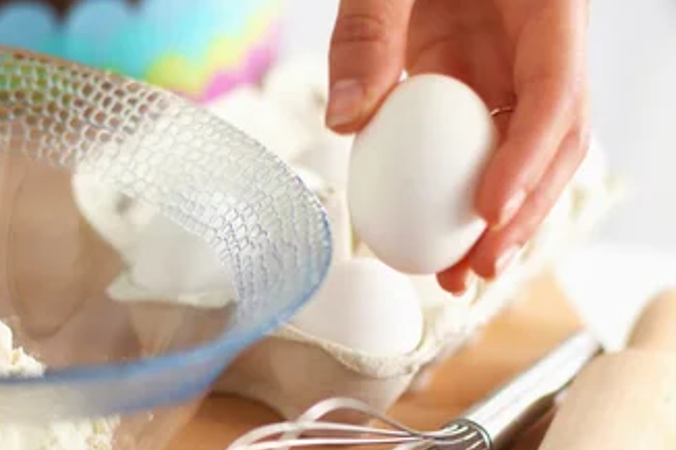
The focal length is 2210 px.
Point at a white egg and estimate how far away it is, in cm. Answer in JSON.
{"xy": [421, 175], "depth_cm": 63.7}
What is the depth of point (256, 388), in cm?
72.6
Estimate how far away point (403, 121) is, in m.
0.641
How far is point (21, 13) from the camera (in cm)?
88.6
